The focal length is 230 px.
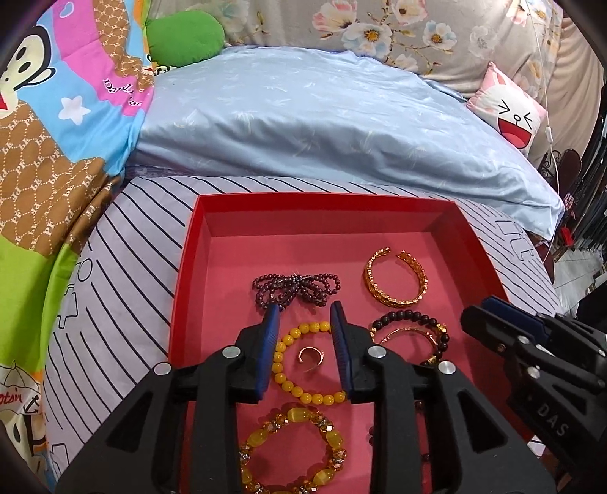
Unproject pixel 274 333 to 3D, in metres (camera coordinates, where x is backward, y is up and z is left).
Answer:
(-0.101, -0.039, 0.013)

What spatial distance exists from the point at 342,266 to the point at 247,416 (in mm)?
136

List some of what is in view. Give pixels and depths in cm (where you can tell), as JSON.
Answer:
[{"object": "small gold ring", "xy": [311, 357]}, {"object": "red tray", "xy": [188, 266], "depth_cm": 13.4}, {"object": "amber bracelet", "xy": [292, 448]}, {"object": "pink face pillow", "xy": [508, 110]}, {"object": "green cushion", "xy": [186, 36]}, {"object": "dark purple bead string", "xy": [296, 288]}]

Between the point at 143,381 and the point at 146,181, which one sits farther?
the point at 146,181

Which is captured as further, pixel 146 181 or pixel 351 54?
pixel 351 54

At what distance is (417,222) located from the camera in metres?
0.213

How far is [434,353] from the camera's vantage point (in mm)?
149

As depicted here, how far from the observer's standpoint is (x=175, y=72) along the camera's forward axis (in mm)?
475

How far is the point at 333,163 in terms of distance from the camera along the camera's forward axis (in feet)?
1.089

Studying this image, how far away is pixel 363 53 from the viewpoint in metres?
0.740

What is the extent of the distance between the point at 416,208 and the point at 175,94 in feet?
1.490

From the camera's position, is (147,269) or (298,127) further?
(298,127)

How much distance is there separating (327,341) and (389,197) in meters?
0.124

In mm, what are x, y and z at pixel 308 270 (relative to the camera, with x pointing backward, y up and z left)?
(-187, -19, -4)

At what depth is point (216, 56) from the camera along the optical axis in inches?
24.17

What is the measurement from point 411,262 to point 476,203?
0.209 m

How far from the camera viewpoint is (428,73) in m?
0.763

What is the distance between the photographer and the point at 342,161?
329 millimetres
